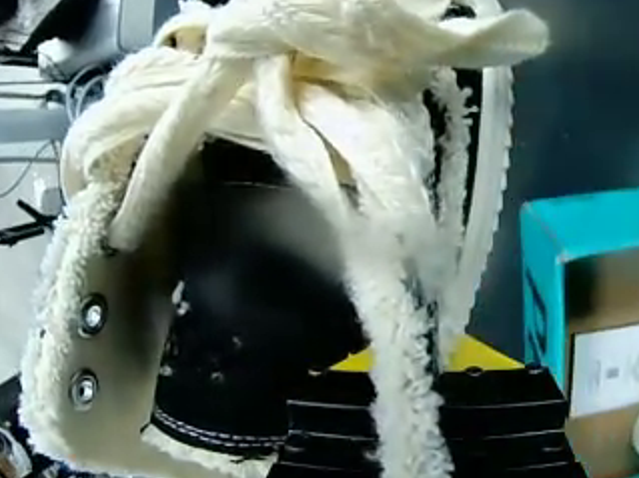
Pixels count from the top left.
The point at (459, 395) and the point at (631, 327): which is further from the camera? Reply in plain English.
The point at (631, 327).
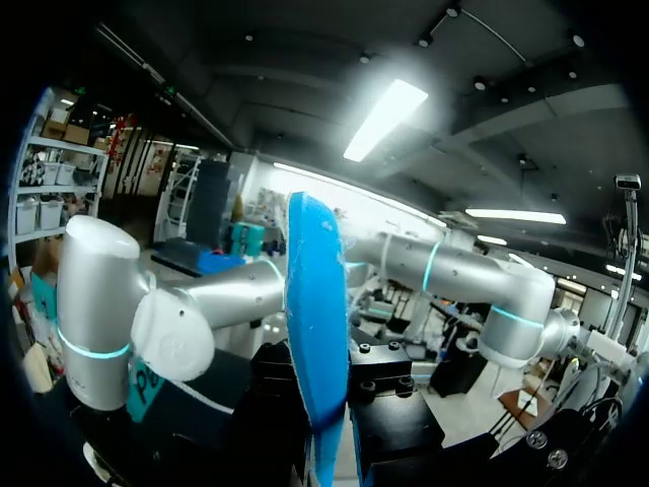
The point at (192, 89) and the point at (340, 67): which is further from the camera? Reply in plain English.
The point at (192, 89).
